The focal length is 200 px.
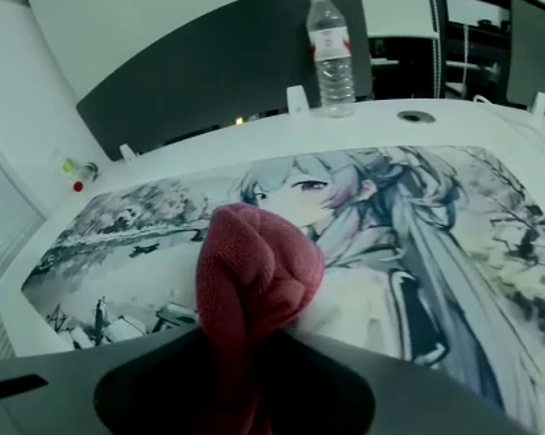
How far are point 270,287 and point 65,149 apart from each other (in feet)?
3.274

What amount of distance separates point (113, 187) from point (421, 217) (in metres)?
0.628

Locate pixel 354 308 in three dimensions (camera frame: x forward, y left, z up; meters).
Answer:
(0.139, -0.063, -0.067)

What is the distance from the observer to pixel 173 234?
23.8 centimetres

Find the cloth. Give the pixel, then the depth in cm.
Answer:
(254,264), 8.9 cm

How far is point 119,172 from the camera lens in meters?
0.506

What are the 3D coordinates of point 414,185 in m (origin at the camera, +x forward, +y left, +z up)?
(0.212, -0.164, 0.036)

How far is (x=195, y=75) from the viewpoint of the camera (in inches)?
14.45

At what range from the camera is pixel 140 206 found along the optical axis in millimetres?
311

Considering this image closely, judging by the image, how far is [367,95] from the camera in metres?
0.373

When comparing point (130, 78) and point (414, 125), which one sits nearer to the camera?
point (414, 125)

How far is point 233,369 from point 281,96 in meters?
0.466

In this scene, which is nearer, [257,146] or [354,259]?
[354,259]

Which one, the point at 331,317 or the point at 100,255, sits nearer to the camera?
the point at 331,317

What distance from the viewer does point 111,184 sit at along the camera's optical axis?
0.450m

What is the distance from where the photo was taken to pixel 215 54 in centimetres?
33.5

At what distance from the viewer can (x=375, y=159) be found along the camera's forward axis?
26.0 cm

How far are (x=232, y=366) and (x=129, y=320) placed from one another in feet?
0.509
